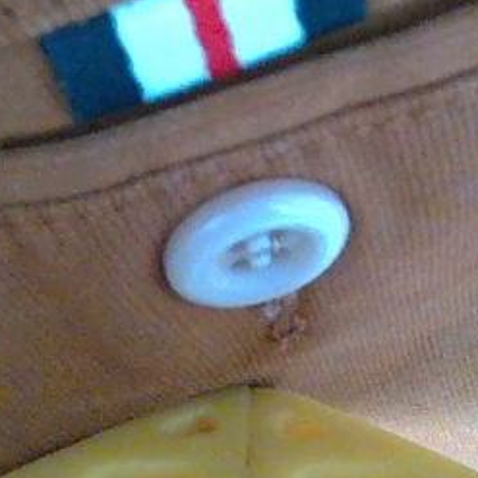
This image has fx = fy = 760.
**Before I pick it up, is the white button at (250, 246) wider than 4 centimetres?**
No.

